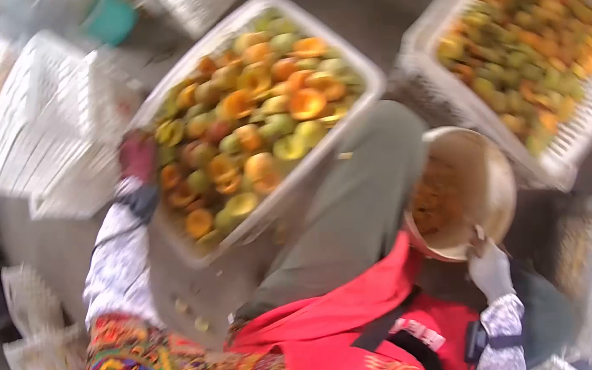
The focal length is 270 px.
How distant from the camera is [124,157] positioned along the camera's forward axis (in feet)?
1.46

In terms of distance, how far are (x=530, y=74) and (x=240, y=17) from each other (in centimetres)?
62.2

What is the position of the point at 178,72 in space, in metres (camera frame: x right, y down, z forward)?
(-0.268, -0.245, 0.512)

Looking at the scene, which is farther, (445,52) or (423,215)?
(423,215)

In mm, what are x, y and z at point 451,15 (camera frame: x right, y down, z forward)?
(293, -329, 368)

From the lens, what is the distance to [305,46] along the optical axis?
471 mm

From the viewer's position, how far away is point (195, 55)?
0.51 metres

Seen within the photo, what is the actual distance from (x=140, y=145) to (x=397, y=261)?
0.51m

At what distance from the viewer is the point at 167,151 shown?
502 mm

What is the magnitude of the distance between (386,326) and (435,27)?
53.3 cm

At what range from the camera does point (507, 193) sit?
0.41m

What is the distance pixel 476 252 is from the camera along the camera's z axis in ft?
1.23

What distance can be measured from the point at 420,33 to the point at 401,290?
486 mm

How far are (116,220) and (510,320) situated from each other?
607 mm

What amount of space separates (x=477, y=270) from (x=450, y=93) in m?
0.34

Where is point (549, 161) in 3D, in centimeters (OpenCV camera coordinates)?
(48.1, -3.9, 33.1)

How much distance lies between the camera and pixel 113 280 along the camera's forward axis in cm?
25.0

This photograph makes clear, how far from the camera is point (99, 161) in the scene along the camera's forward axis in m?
0.58

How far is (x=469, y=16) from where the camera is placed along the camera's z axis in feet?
1.14
